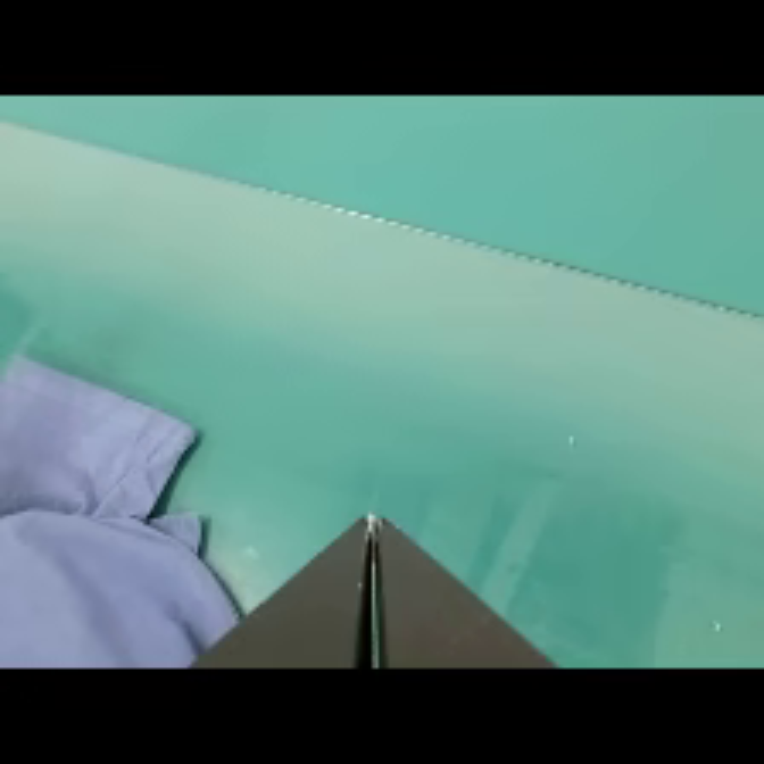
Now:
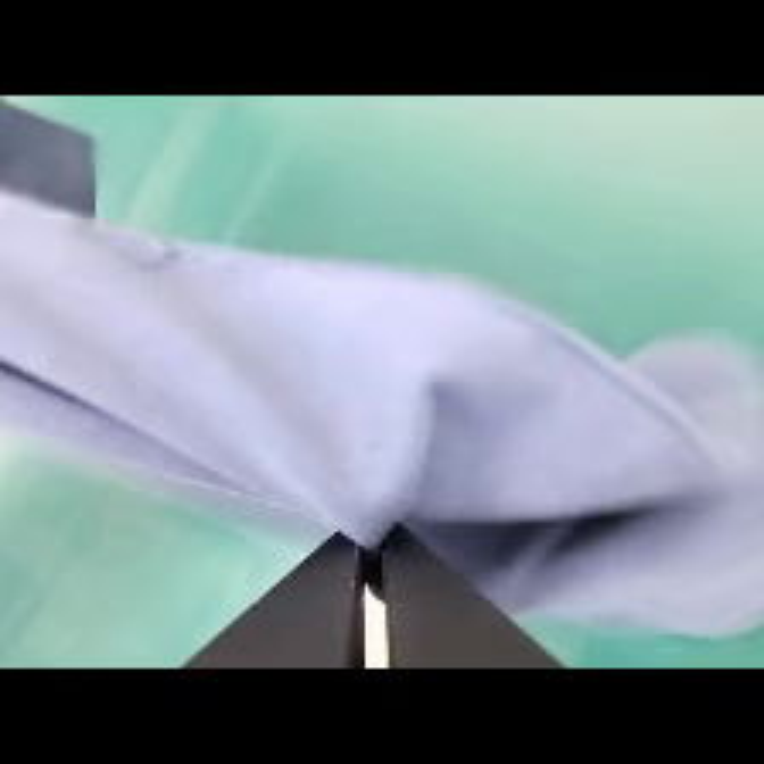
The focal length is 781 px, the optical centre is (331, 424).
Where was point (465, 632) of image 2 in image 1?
on the gripper
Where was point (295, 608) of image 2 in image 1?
on the gripper
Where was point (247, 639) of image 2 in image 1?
on the gripper
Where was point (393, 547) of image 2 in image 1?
on the gripper
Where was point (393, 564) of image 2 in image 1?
on the gripper
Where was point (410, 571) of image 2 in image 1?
on the gripper
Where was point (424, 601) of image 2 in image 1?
on the gripper
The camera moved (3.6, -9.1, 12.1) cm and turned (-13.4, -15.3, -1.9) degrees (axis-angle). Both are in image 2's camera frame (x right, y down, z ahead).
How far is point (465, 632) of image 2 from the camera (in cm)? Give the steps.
Match in image 1: it moves with the camera, so can't triangulate
Depth ≈ 11.2 cm
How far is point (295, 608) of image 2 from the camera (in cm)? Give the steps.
Match in image 1: it moves with the camera, so can't triangulate
Depth ≈ 12.0 cm
